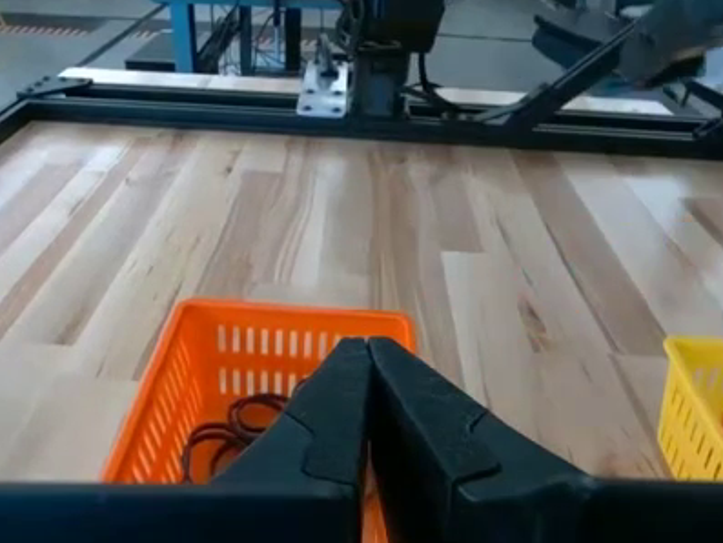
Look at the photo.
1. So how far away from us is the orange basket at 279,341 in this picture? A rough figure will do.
Estimated at 286 mm.
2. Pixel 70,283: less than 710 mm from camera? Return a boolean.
True
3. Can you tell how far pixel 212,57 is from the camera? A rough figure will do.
I'd say 1961 mm.
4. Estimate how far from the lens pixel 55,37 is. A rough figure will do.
Roughly 3826 mm from the viewpoint.
